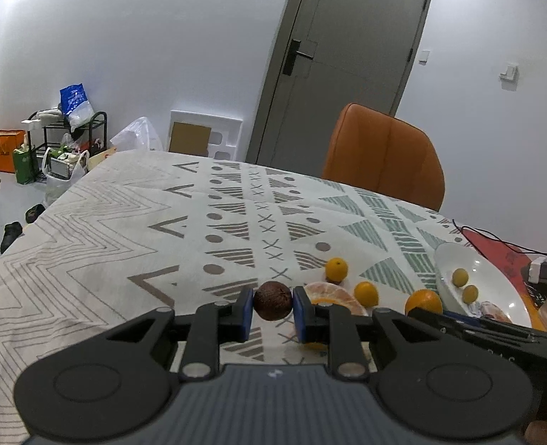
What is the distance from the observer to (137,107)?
56.06 inches

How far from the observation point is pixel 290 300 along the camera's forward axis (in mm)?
132

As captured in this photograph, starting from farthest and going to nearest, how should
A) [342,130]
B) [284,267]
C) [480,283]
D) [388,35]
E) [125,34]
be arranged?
[388,35], [125,34], [342,130], [480,283], [284,267]

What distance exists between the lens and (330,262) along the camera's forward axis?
269 mm

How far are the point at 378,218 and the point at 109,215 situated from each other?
39.4cm

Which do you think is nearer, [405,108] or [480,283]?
[480,283]

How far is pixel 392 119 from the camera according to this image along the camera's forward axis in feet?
2.510

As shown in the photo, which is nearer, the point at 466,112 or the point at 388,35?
the point at 466,112

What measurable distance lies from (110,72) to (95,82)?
0.132 metres

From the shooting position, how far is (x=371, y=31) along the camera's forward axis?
1262 mm

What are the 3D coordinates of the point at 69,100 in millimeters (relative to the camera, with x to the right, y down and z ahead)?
(-1255, -761, 1137)

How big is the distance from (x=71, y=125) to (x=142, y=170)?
1.432 meters

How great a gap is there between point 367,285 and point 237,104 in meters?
1.510

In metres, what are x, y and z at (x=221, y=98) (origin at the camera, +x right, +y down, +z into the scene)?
(-0.316, -0.756, 1.471)

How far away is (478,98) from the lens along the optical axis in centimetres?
86.2

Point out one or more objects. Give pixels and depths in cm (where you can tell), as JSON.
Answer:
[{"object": "peeled citrus", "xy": [331, 299]}, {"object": "patterned worktop", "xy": [135, 223], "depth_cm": 26.2}, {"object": "dark brown fruit", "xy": [273, 300], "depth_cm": 12.9}]

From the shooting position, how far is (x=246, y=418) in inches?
1.67

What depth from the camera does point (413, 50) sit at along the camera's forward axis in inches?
51.38
